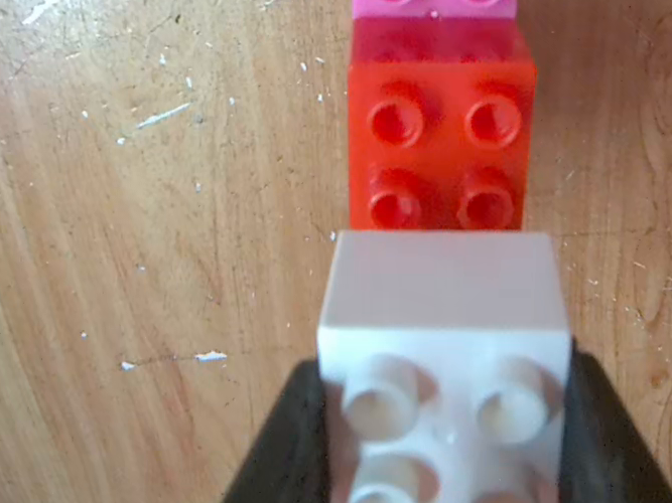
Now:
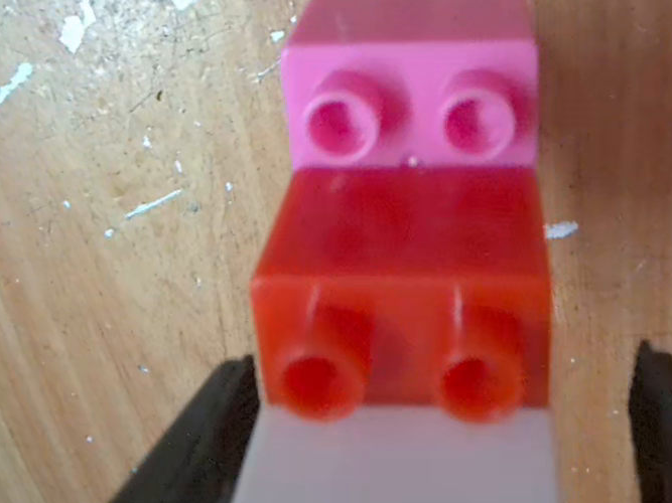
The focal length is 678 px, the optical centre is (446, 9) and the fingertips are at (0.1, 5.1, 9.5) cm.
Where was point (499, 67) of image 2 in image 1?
out of view
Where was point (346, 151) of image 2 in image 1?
out of view
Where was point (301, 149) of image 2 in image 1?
[365, 0]
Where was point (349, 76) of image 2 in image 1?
out of view
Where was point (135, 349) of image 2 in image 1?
[134, 249]
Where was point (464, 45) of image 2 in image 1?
out of view
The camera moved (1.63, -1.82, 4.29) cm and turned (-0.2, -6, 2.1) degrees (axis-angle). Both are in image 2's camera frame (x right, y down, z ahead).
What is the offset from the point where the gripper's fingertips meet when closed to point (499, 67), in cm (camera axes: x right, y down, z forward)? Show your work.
Match in image 1: out of view, so can't triangulate
Depth by eye ≈ 8.4 cm
Right of the camera = (x - centre x) × depth / focal length = (499 - 446) × 8.4 / 678 = 0.7 cm
Down from the camera = (y - centre y) × depth / focal length = (67 - 9) × 8.4 / 678 = 0.7 cm
From the fingertips = (right, down, depth) - fingertips = (0.7, 0.7, 8.4) - (0.1, 5.1, 9.5) = (0.6, -4.4, -1.1) cm
Would closing now pinch that exact spot? no
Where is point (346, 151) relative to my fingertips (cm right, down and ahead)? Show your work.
Match in image 1: out of view, so can't triangulate
Depth by eye ≈ 8.3 cm
Right of the camera = (x - centre x) × depth / focal length = (346 - 446) × 8.3 / 678 = -1.2 cm
Down from the camera = (y - centre y) × depth / focal length = (151 - 9) × 8.3 / 678 = 1.7 cm
From the fingertips = (right, down, depth) - fingertips = (-1.2, 1.7, 8.3) - (0.1, 5.1, 9.5) = (-1.3, -3.4, -1.2) cm
Would closing now pinch that exact spot? no
